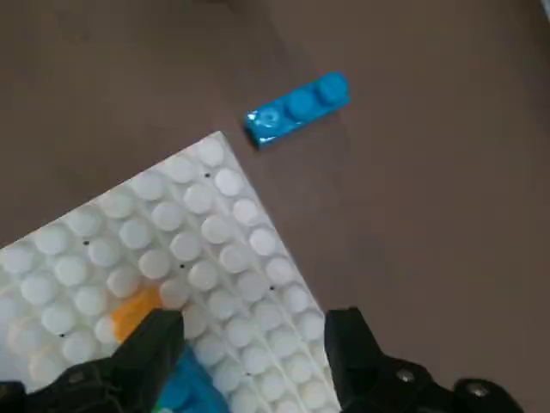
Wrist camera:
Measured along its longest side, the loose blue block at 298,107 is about 11.1 centimeters.
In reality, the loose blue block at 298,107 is 3.4 centimeters wide.
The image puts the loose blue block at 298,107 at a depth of 28.5 centimeters.
